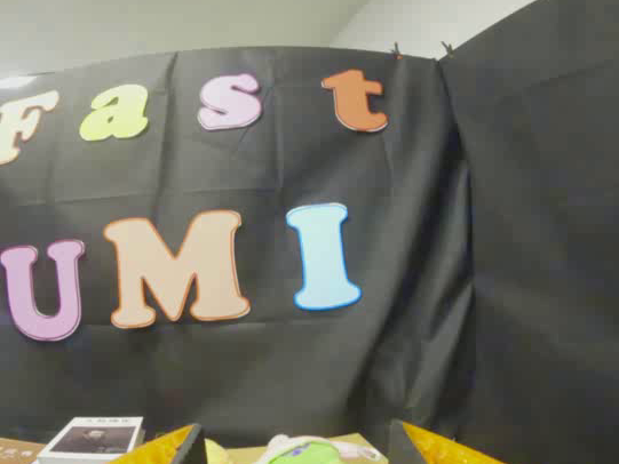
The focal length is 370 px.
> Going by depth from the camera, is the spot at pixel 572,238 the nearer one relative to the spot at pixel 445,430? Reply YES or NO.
YES
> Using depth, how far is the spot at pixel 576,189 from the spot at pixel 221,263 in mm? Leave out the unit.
943
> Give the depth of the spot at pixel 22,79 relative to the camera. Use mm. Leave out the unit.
1087
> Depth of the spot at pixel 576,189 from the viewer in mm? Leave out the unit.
730
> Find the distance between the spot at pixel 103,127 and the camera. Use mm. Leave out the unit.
1069
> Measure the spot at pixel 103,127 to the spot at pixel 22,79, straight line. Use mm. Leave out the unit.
618
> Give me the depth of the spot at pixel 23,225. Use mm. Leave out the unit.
931
